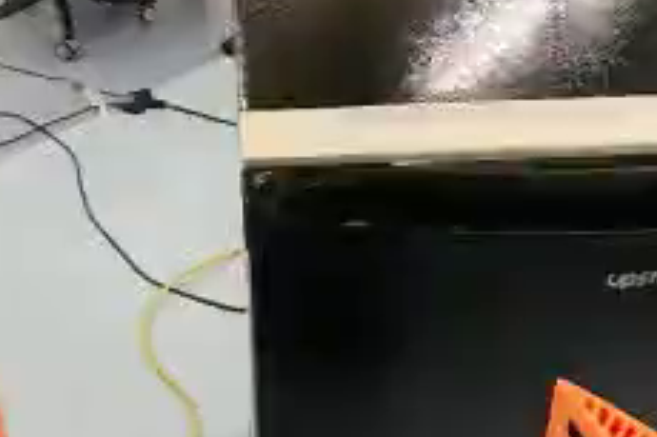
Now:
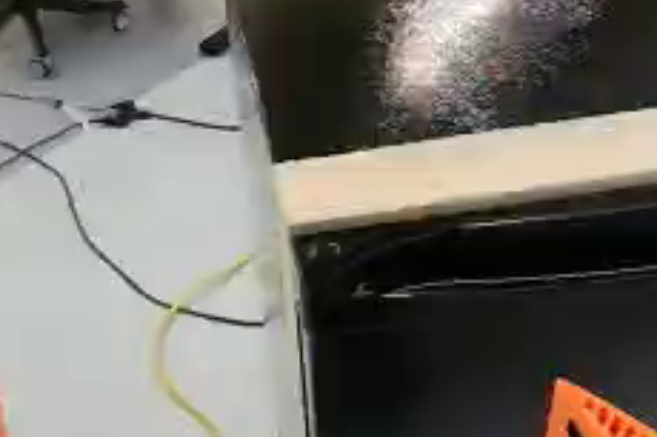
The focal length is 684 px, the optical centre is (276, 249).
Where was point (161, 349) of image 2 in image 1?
[150, 326]
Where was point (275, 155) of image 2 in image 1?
[243, 105]
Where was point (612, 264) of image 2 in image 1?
[519, 220]
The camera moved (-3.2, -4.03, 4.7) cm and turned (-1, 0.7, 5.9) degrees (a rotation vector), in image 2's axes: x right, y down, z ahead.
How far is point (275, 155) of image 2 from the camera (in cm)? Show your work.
Match in image 1: (243, 105)
Lens distortion: small
With the camera's turn undone = (243, 105) rotated by (1, -0.7, -5.9) degrees = (219, 97)
Disparity in y = 97 - 155 = -58 px
Pixels from centre = 97 - 249 = -152 px
Depth = (focal length * move down - pixels from centre * move ahead) / disparity = (684 * (-4.03) - (-152) * 4.7) / (-58) = (-2756.52 - (-714.4)) / (-58) = -2042.12 / (-58) = 35.2 cm
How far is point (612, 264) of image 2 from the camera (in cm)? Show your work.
Match in image 1: (519, 220)
Lens distortion: small
With the camera's turn undone = (519, 220) rotated by (1, -0.7, -5.9) degrees = (505, 184)
Disparity in x = 505 - 612 = -107 px
Pixels from centre = 505 - 276 = 229 px
Depth = (focal length * move right - pixels from centre * move ahead) / disparity = (684 * (-3.2) - 229 * 4.7) / (-107) = (-2188.8 - 1076.3) / (-107) = -3265.1 / (-107) = 30.5 cm
